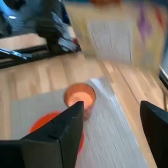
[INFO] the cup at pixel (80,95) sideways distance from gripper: left 0.08 m
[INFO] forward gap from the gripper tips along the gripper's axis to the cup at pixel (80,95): 0.33 m
